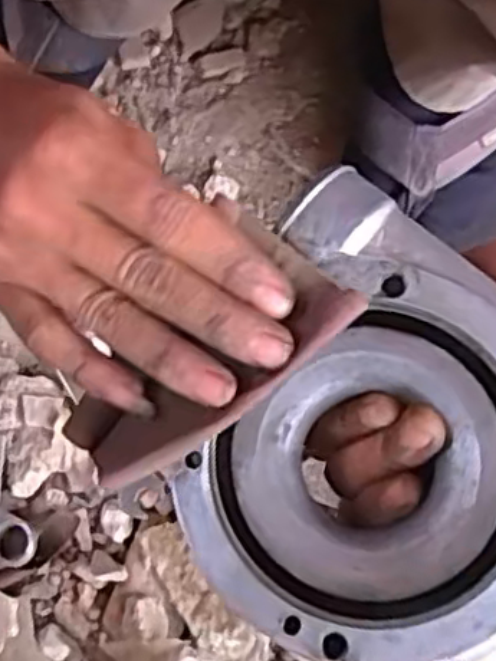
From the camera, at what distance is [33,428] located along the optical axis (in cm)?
49.0

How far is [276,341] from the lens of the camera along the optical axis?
0.899ft

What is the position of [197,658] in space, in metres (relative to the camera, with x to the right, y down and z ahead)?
(-0.027, 0.169, 0.462)

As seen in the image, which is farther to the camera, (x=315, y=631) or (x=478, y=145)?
(x=478, y=145)

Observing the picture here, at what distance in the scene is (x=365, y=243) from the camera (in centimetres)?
28.6

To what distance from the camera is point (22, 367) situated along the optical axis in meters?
0.515

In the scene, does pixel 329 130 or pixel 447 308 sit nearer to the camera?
pixel 447 308

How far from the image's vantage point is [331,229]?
0.929ft

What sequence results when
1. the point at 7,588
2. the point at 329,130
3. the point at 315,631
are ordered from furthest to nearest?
the point at 329,130 > the point at 7,588 > the point at 315,631

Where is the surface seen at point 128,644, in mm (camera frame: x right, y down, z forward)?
(-63, 164, 464)

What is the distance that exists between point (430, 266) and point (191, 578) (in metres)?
0.262

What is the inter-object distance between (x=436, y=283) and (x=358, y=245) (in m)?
0.027

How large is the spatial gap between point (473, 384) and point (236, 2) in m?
0.366

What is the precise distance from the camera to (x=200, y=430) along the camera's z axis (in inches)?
10.71

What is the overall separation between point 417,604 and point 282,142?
1.107 ft

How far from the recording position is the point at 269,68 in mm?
553

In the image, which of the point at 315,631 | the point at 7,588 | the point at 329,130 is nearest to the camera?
the point at 315,631

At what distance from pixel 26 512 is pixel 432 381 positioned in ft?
0.959

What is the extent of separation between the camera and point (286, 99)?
0.547 meters

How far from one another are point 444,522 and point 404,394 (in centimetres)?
4.1

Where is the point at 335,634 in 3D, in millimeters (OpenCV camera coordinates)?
(25, 89, 267)

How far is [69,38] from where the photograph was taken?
0.484 metres
